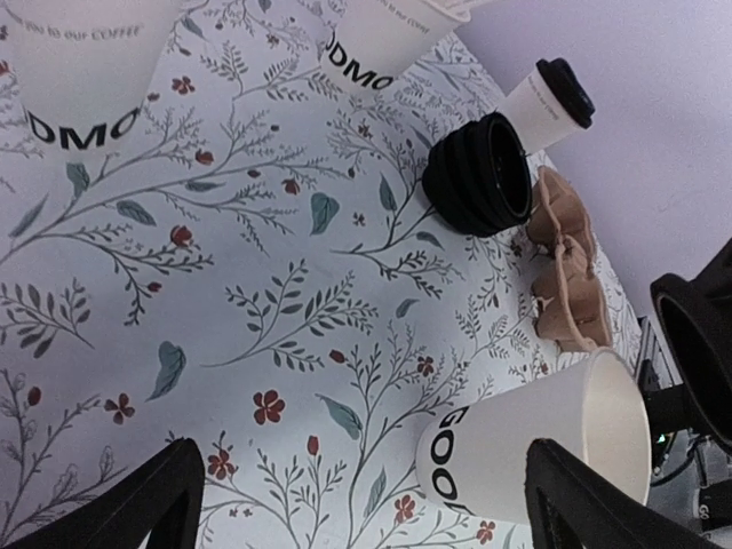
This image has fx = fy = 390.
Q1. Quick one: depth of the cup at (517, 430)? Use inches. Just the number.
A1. 5.7

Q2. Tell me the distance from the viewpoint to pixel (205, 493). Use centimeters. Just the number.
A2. 13.9

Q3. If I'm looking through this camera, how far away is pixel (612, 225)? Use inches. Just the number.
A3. 21.8

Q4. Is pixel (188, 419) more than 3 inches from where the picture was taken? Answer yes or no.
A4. Yes

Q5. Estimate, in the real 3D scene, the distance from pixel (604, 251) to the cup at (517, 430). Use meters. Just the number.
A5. 0.566

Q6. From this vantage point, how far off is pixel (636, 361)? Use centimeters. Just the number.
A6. 45.8

